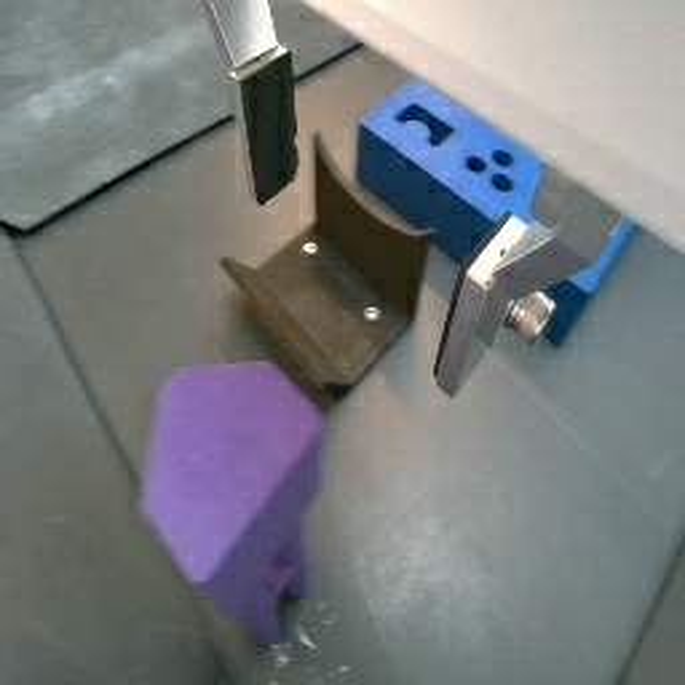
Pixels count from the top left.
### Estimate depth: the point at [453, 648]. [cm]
Close to 23.9 centimetres.

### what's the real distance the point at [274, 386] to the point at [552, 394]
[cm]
roughly 25.6 centimetres

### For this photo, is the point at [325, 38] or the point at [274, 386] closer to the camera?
The point at [274, 386], by the look of it.

